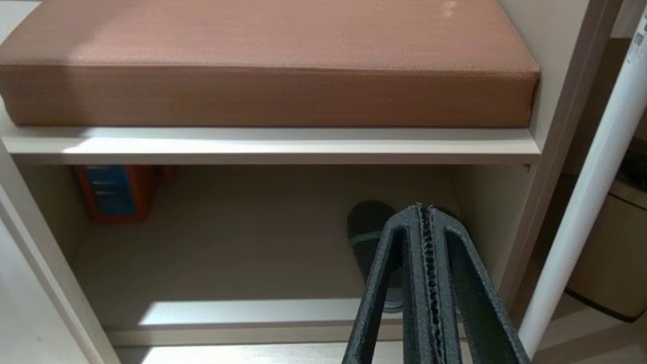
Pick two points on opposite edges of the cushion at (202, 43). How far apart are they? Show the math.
True size ~ 66.7 cm
Opposite edges: (3, 42), (524, 45)
Apparent size = sqrt((524 - 3)**2 + (45 - 42)**2) = 521 px
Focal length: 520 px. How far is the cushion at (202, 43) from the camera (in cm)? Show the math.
Depth = focal length * true size / apparent size = 520 * 66.7 / 521 = 66.6 cm
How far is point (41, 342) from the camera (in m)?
0.736
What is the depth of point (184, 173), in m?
1.161
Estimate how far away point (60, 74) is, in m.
0.621
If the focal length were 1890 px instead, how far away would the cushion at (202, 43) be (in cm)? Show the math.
Depth = focal length * true size / apparent size = 1890 * 66.7 / 521 = 242.0 cm
